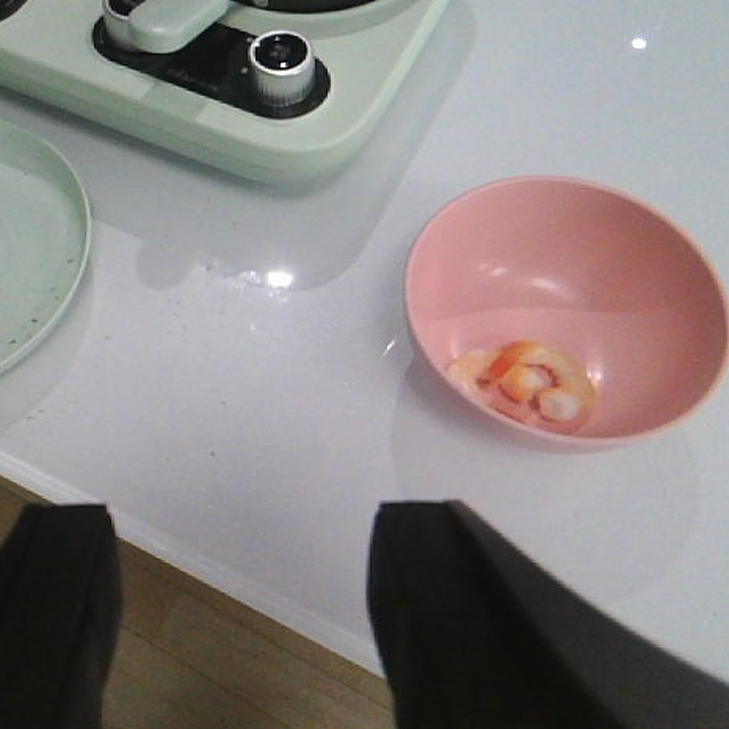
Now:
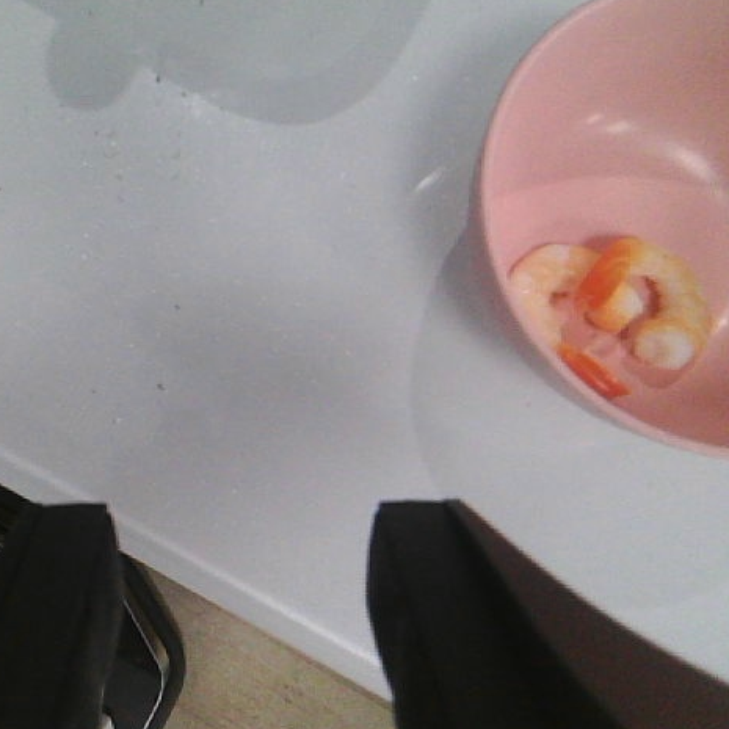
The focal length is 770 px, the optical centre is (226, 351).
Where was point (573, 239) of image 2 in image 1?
[490, 347]
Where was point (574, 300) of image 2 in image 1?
[495, 384]
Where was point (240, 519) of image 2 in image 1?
[276, 545]
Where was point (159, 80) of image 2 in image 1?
[208, 269]
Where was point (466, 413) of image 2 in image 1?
[433, 466]
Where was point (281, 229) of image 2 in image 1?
[293, 353]
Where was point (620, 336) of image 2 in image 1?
[531, 404]
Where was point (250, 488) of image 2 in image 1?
[281, 523]
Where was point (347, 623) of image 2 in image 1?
[360, 619]
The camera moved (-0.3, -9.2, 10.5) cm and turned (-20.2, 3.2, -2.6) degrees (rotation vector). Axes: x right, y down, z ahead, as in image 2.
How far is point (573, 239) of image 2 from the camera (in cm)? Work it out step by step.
In image 1: (490, 347)
Lens distortion: small
Corrected for the turn = (490, 347) rotated by (20.2, -3.2, 2.6) degrees = (464, 78)
Disparity in y = 78 - 239 = -161 px
Pixels from centre = 78 - 351 = -273 px
Depth = (focal length * move down - pixels from centre * move ahead) / disparity = (770 * (-9.2) - (-273) * 10.5) / (-161) = (-7084 - (-2866.5)) / (-161) = -4217.5 / (-161) = 26.2 cm
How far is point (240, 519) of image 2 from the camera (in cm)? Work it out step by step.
In image 1: (276, 545)
Lens distortion: small
Corrected for the turn = (276, 545) rotated by (20.2, -3.2, 2.6) degrees = (229, 270)
Disparity in y = 270 - 519 = -249 px
Pixels from centre = 270 - 351 = -81 px
Depth = (focal length * move down - pixels from centre * move ahead) / disparity = (770 * (-9.2) - (-81) * 10.5) / (-249) = (-7084 - (-850.5)) / (-249) = -6233.5 / (-249) = 25.0 cm
